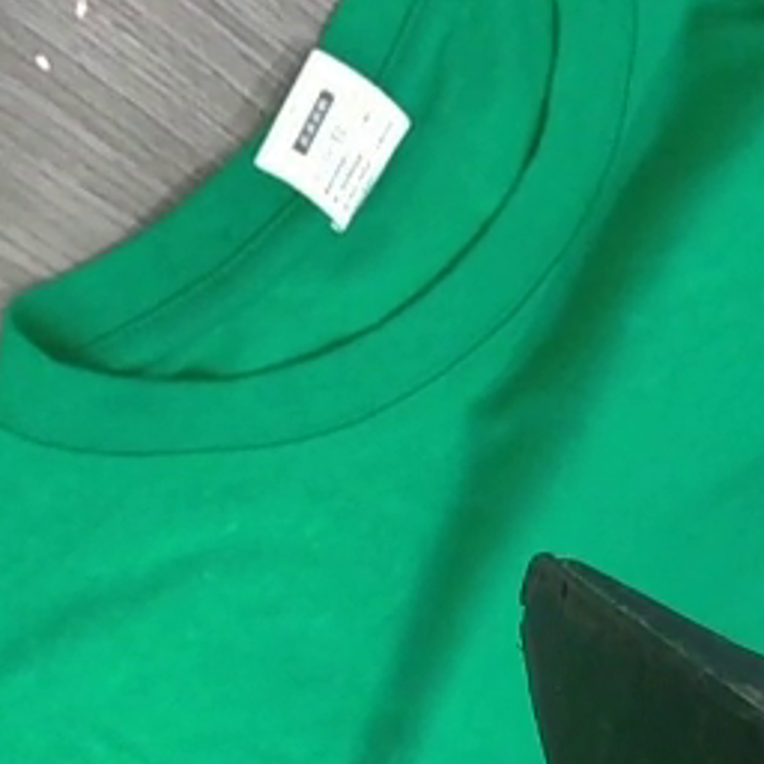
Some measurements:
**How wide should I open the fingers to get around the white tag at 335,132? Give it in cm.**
3 cm

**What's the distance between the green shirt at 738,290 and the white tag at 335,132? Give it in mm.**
118 mm

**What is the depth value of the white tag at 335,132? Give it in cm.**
27 cm

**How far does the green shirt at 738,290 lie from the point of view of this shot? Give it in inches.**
12 in

